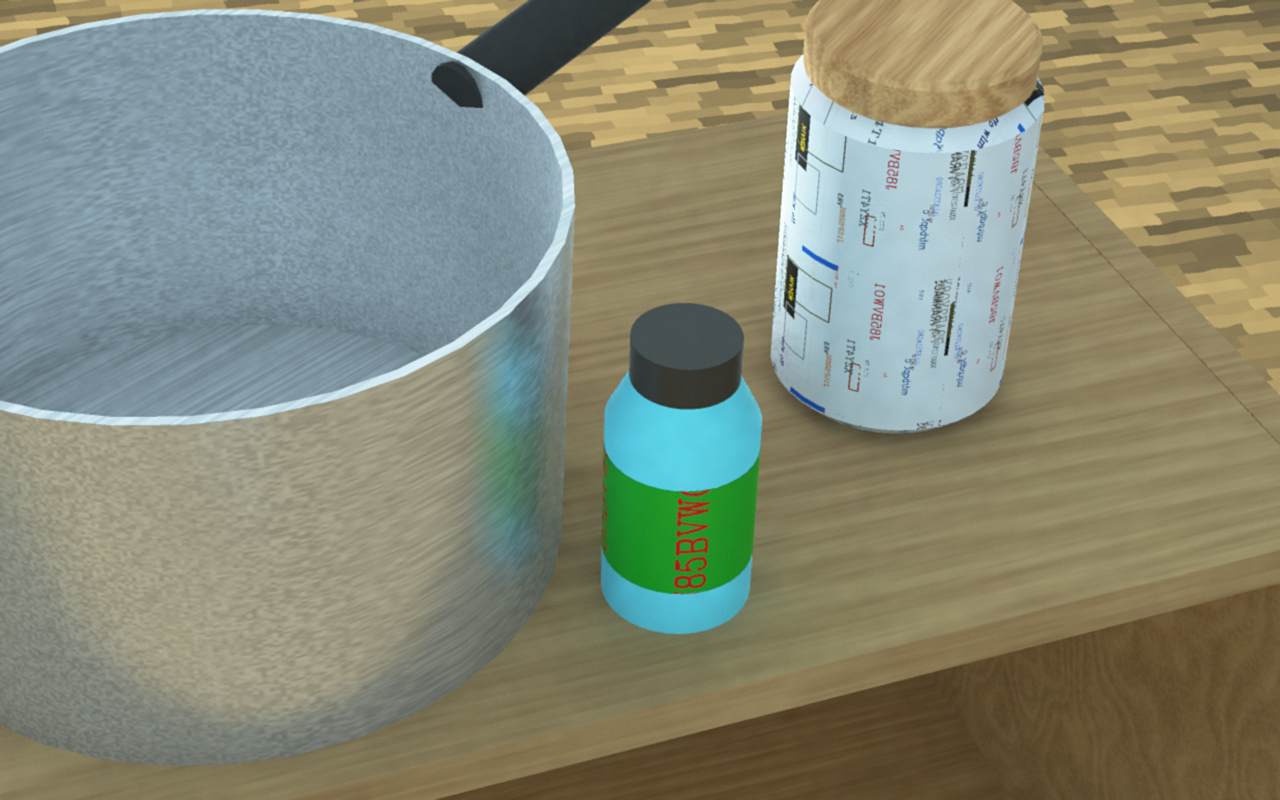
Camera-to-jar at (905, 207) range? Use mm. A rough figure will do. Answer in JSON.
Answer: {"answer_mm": 660}
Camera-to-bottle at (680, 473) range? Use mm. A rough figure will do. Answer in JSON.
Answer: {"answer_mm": 608}
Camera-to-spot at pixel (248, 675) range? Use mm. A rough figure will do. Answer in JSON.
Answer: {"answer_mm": 581}
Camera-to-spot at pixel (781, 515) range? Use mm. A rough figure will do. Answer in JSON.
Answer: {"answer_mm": 685}
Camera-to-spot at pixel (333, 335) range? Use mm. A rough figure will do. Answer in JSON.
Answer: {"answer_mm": 744}
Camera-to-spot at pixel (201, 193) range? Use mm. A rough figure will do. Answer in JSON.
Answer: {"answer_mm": 716}
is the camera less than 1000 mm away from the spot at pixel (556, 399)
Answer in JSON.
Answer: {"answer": true}
